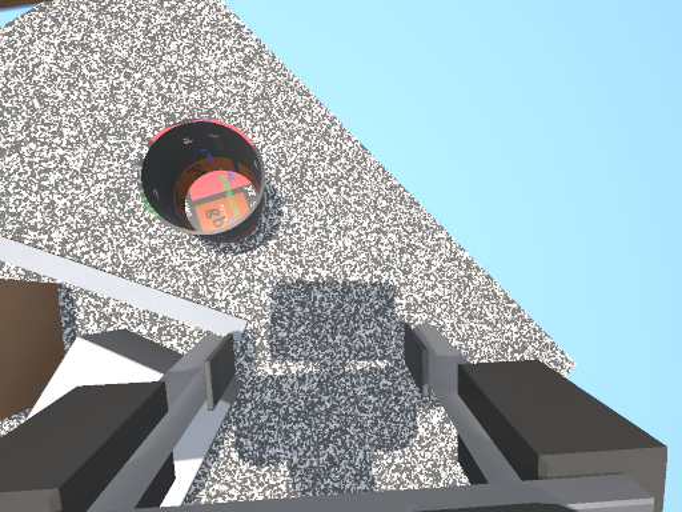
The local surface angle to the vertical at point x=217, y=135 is 6 deg.
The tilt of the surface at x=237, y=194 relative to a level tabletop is 0 deg.
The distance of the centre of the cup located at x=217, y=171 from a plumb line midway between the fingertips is 9cm.
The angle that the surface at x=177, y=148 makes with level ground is 84 deg.
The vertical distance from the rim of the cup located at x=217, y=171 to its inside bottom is 5cm.
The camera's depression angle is 78 deg.
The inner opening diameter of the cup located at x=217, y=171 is 5cm.
